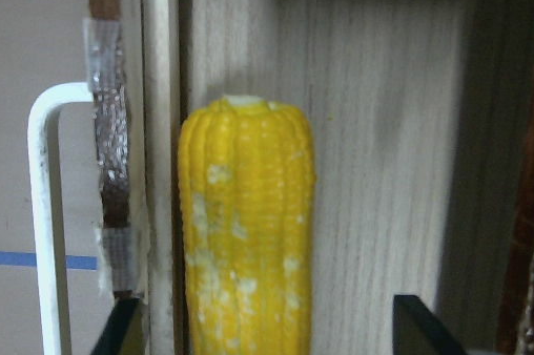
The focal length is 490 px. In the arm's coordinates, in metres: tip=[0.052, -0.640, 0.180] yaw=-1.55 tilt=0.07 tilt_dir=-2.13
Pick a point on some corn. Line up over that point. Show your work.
Corn: at (246, 147)
Going straight down, the gripper lands at: (258, 289)
Gap right in the picture ~ -0.003 m
Gap up in the picture ~ 0.052 m
Picture right, in the arm's axes = (cos(yaw), sin(yaw)) = (cos(-1.55), sin(-1.55)) = (0.021, -1.000)
Picture up, in the arm's axes = (-sin(yaw), cos(yaw)) = (1.000, 0.021)
Move = gap right * picture right + gap up * picture up = -0.003 * (0.021, -1.000) + 0.052 * (1.000, 0.021) = (0.052, 0.004) m
Goal = tip + move = (0.052, -0.640) + (0.052, 0.004) = (0.104, -0.636) m
Distance to move = sqrt(0.052**2 + 0.004**2) = 0.052 m
Already lined up (within 0.02 m)? 0.052 >= 0.02, so no
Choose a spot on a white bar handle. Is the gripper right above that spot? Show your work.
White bar handle: at (45, 111)
Going straight down, the gripper lands at: (258, 289)
Gap right in the picture ~ -0.076 m
Gap up in the picture ~ 0.066 m
Picture right, in the arm's axes = (cos(yaw), sin(yaw)) = (cos(-1.55), sin(-1.55)) = (0.021, -1.000)
Picture up, in the arm's axes = (-sin(yaw), cos(yaw)) = (1.000, 0.021)
Move = gap right * picture right + gap up * picture up = -0.076 * (0.021, -1.000) + 0.066 * (1.000, 0.021) = (0.064, 0.077) m
Goal = tip + move = (0.052, -0.640) + (0.064, 0.077) = (0.116, -0.563) m
Distance to move = sqrt(0.064**2 + 0.077**2) = 0.100 m
Lined up (within 0.02 m)? 0.100 >= 0.02, so no
